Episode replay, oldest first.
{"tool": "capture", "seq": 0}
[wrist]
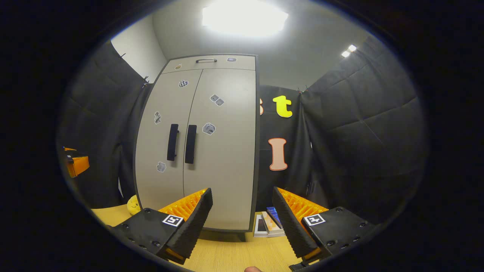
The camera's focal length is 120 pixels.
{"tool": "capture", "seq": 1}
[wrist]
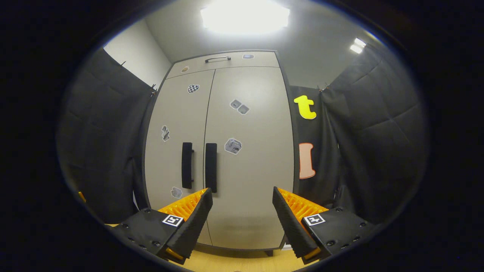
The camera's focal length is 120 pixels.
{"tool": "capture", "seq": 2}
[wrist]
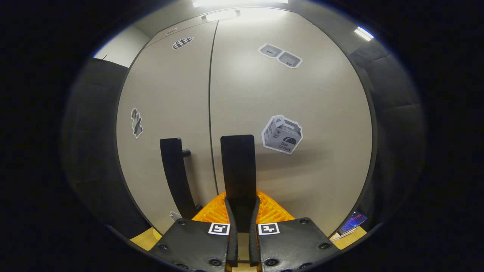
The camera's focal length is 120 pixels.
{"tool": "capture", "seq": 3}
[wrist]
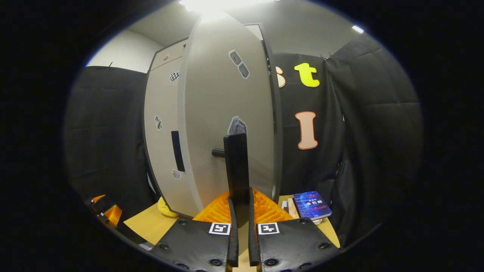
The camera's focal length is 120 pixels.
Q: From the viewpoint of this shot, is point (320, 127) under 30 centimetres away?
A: no
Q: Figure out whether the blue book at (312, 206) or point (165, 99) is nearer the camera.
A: point (165, 99)
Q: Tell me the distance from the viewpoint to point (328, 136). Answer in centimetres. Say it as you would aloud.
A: forty-five centimetres
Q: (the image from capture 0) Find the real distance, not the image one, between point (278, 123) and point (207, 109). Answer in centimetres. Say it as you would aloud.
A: eighty-six centimetres
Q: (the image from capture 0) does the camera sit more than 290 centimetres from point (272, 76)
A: no
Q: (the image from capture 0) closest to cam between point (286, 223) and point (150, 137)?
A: point (286, 223)
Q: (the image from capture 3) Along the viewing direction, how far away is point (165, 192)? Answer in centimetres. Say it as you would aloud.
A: fourteen centimetres
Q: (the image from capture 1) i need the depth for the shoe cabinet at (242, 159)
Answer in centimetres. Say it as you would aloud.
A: thirty-two centimetres
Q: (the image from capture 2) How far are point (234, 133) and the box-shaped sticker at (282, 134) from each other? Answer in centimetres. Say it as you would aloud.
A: six centimetres
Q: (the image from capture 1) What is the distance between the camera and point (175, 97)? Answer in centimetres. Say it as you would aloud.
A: thirty-eight centimetres
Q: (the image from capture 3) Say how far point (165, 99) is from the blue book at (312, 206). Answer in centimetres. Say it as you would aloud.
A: twenty-nine centimetres
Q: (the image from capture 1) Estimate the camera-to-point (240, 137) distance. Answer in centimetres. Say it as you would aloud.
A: thirty-three centimetres
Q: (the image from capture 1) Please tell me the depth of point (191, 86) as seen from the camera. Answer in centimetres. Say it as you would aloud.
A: thirty-nine centimetres
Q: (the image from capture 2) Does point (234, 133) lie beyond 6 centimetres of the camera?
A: yes
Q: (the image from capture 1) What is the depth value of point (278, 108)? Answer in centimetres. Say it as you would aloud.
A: thirty-four centimetres
